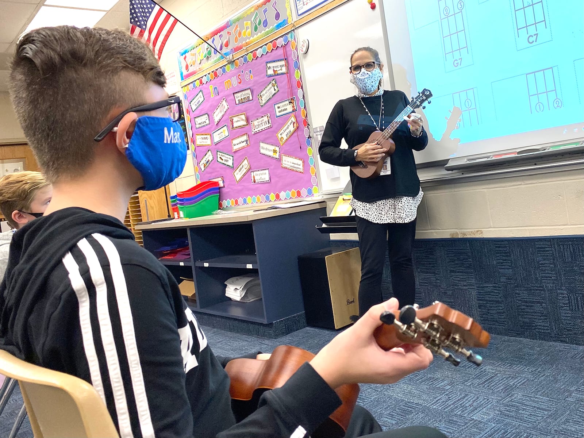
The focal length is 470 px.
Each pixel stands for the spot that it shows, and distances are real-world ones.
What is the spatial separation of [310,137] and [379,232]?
3.77ft

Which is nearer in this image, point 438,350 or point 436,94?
point 438,350

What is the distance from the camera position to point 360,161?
242 cm

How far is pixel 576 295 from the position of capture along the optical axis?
2125 millimetres

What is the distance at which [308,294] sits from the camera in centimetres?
310

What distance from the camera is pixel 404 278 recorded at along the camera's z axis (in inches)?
96.3

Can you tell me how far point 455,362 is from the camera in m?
0.51

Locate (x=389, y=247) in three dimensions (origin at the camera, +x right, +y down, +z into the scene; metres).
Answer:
(0.52, 0.15, 2.52)

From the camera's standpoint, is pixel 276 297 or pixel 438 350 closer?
pixel 438 350

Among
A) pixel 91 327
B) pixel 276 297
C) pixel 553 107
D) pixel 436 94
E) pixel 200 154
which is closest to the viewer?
pixel 91 327

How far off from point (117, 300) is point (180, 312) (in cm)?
12

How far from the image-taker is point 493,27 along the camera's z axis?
224cm

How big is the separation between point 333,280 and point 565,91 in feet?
5.23

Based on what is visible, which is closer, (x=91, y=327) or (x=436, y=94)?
(x=91, y=327)

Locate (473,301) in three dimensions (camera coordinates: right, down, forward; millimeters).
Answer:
(959, 434, 2502)

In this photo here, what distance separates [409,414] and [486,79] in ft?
5.22

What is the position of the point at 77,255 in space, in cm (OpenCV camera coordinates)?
(-26, 4, 58)

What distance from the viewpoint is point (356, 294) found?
3.06m

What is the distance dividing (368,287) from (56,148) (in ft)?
6.46

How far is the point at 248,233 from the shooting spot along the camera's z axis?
12.8ft

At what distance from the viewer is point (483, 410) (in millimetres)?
1728

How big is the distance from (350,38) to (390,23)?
30cm

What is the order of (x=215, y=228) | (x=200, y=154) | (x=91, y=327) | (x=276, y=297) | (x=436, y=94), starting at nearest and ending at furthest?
(x=91, y=327)
(x=436, y=94)
(x=276, y=297)
(x=215, y=228)
(x=200, y=154)
